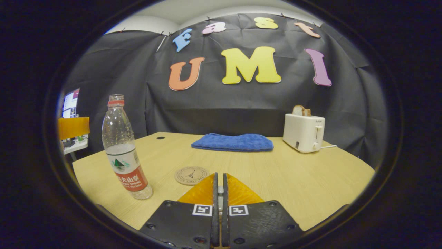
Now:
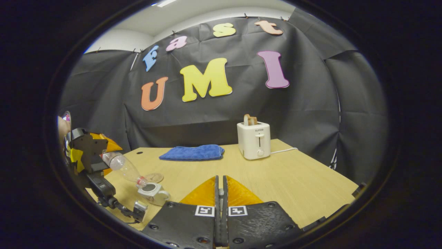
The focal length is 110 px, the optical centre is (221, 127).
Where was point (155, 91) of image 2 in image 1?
[188, 70]
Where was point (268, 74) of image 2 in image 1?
[315, 70]
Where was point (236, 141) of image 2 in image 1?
[279, 134]
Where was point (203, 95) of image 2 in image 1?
[248, 79]
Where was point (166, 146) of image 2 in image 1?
[195, 133]
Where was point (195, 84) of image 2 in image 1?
[240, 67]
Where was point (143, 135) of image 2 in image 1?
[165, 118]
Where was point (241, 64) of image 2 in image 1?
[288, 56]
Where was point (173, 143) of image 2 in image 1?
[203, 129]
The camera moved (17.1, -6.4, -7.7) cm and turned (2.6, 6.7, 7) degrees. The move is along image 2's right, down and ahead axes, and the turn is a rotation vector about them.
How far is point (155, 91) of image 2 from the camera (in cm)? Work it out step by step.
In image 1: (188, 70)
Lens distortion: too large to triangulate
Depth ≈ 74.4 cm
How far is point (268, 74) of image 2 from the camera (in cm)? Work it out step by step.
In image 1: (315, 70)
Lens distortion: too large to triangulate
Depth ≈ 52.8 cm
